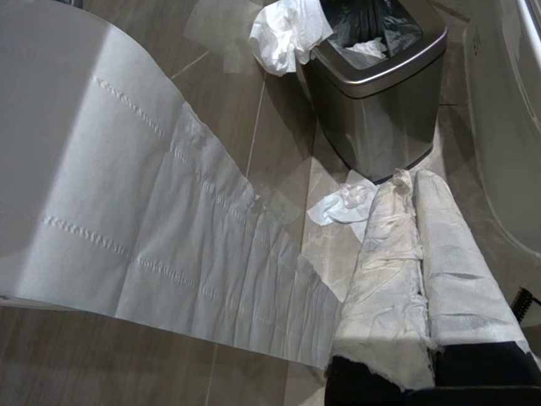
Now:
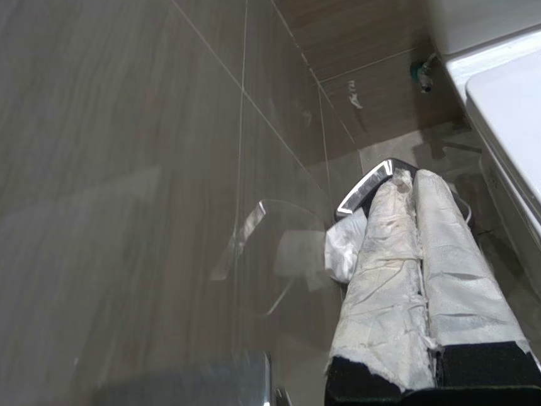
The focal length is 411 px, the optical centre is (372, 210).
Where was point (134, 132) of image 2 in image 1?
out of view
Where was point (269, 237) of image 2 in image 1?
out of view
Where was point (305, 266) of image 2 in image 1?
[219, 7]
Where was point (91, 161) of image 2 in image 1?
out of view
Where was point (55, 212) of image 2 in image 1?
out of view
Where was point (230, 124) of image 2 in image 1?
out of view
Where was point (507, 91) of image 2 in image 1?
out of view
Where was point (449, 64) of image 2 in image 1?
out of view
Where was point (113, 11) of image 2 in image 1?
out of view
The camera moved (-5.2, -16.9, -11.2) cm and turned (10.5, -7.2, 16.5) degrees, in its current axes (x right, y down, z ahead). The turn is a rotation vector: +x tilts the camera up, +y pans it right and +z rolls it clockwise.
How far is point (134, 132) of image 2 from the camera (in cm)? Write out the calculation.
In image 1: out of view, so can't triangulate
Depth by eye ~ 32.0 cm
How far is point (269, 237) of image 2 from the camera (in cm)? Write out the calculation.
In image 1: out of view, so can't triangulate
Depth by eye ~ 50.5 cm
